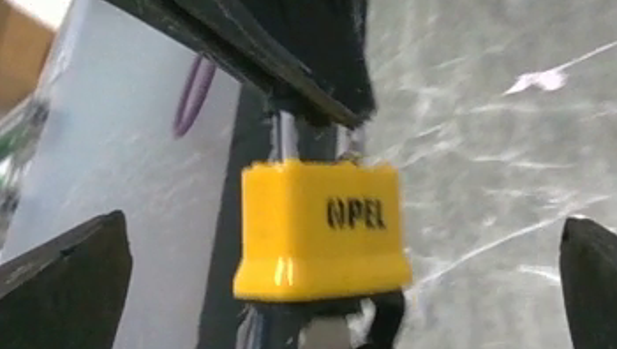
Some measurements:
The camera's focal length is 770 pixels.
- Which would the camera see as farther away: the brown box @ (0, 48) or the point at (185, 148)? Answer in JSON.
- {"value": "brown box @ (0, 48)"}
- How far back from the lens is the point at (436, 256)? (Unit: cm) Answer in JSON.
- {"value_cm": 36.9}
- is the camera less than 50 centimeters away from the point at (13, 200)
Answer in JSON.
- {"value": false}
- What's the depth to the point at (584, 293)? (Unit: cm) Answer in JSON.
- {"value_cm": 13.0}
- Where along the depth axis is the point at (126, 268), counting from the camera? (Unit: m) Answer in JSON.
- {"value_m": 0.154}
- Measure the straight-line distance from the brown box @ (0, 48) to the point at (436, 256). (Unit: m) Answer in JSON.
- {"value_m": 2.704}
